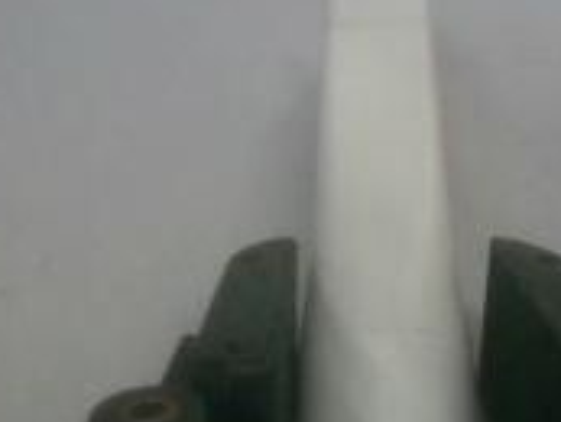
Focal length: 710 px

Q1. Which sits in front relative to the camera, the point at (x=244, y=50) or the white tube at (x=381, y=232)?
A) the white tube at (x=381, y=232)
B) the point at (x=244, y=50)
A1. A)

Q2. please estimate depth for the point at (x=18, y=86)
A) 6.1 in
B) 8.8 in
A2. A)

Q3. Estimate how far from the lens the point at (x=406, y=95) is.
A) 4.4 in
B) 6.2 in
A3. A)

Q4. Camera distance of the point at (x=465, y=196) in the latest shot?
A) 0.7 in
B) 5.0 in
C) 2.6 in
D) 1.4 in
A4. B)

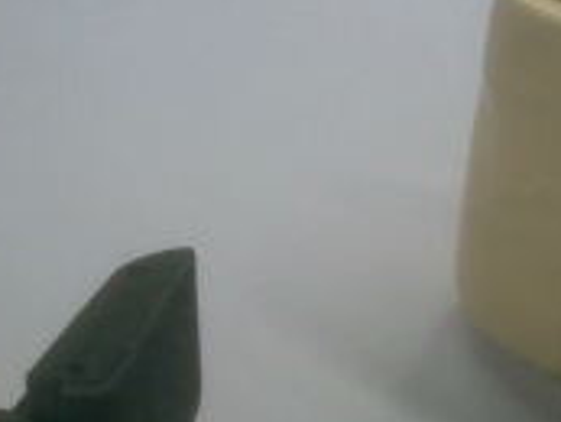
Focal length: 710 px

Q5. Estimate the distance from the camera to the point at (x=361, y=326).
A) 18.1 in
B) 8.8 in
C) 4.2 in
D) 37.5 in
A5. B)

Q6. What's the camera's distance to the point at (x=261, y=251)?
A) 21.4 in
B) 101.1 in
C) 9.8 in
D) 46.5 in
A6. C)

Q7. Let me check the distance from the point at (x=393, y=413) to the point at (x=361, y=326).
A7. 1.3 in

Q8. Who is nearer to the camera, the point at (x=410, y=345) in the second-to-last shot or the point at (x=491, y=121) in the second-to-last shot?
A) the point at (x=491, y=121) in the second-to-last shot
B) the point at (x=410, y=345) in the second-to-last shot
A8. B)

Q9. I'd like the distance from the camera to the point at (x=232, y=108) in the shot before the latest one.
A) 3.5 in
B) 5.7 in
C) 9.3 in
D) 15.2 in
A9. B)

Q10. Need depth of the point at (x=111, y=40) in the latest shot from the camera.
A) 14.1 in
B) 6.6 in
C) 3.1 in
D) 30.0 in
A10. A)

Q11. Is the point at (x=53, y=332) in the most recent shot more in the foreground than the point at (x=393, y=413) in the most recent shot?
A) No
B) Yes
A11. A)

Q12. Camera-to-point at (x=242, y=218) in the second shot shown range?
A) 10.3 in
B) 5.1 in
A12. A)

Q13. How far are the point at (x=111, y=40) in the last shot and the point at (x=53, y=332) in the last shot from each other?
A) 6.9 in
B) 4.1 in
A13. A)

